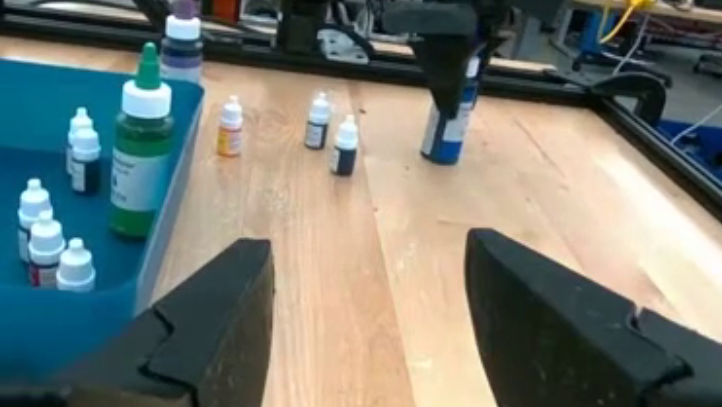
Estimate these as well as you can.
Hooking the taller green bottle at column 144, row 121 and towing it leftward across the picture would take it which way, toward the centre or away from the centre?
Away from the centre.

To make the centring error on the small white-capped bottle at column 76, row 271 worse, should the camera be rotated left or right?
Right.

In photo terms, if a rope tied to the taller green bottle at column 144, row 121 is pulled rightwards, does the taller green bottle at column 144, row 121 move away from the centre or toward the centre?
Toward the centre.

